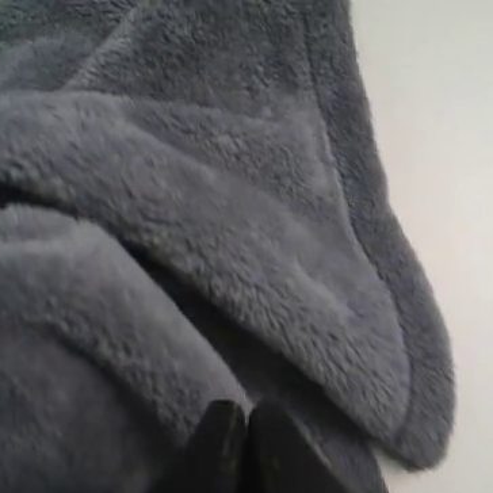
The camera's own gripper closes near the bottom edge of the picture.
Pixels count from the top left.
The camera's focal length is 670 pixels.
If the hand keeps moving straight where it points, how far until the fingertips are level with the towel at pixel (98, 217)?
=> 3.0 inches ahead.
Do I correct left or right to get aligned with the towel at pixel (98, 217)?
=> Left!
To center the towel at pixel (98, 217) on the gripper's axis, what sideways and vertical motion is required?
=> Go 1.5 inches to the left and 1.2 inches up.
